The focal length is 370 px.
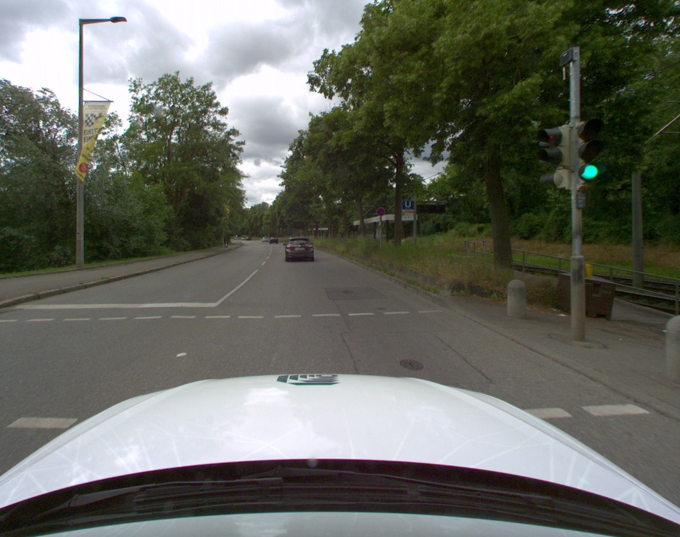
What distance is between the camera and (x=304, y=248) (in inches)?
858

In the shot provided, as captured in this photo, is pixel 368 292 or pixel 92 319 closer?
pixel 92 319

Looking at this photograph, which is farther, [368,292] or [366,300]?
[368,292]

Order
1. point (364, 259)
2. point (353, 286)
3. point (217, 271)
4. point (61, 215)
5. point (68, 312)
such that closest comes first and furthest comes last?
point (68, 312) → point (353, 286) → point (217, 271) → point (364, 259) → point (61, 215)

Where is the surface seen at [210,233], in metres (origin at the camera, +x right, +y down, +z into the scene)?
(-16.25, -4.27, 44.61)

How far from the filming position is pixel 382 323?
679 centimetres

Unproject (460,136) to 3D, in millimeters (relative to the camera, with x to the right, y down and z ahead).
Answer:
(3114, -3442, 9901)

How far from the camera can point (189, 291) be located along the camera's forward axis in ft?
34.8

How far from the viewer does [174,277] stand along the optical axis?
15.1 metres

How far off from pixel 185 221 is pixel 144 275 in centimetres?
2236

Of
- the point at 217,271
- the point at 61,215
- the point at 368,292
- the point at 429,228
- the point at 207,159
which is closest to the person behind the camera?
the point at 368,292

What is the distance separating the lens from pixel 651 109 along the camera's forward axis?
24.3ft

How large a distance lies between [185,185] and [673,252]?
3490 cm

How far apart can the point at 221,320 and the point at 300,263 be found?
1460cm

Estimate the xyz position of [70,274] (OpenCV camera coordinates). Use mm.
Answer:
(-10856, 273, 14029)

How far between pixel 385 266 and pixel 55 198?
672 inches

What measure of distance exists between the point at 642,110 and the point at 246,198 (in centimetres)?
6650

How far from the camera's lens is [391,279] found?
1285 cm

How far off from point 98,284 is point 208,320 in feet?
25.8

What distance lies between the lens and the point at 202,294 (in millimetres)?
10184

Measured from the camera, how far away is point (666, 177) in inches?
995

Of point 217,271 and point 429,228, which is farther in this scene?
point 429,228

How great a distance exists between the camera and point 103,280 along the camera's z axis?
1270 centimetres
